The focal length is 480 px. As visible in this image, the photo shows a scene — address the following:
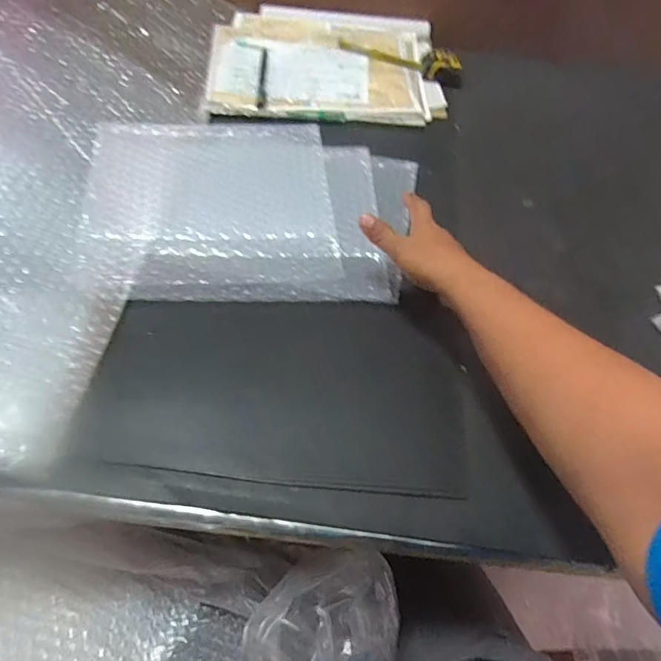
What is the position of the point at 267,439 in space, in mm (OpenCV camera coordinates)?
(-52, 90, 396)

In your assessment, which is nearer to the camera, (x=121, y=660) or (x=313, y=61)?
(x=121, y=660)

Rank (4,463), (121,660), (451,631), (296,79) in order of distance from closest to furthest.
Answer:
(4,463) → (121,660) → (451,631) → (296,79)

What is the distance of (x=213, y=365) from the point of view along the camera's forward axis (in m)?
0.434

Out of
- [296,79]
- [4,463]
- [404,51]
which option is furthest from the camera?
[404,51]

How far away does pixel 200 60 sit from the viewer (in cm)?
70.5

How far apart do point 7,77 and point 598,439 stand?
665mm

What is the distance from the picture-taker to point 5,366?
1.256 feet

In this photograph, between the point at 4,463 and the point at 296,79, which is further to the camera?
the point at 296,79

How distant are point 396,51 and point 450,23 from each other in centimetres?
13.6

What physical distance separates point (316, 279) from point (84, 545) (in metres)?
0.354

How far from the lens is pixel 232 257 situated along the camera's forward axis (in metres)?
0.486

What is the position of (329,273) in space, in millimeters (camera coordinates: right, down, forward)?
(-1, -56, 482)

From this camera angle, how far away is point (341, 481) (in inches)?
14.98

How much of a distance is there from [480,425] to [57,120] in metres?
0.548

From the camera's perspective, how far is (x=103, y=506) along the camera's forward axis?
363 millimetres

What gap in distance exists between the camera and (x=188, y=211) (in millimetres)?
507

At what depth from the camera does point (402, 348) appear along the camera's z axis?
0.450 m

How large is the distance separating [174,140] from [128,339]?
25.8cm

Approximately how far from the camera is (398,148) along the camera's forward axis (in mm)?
628

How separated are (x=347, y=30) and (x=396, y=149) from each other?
302 mm

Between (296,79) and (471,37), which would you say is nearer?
(296,79)

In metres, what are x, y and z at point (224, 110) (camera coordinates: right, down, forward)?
(-0.142, -0.295, 0.648)
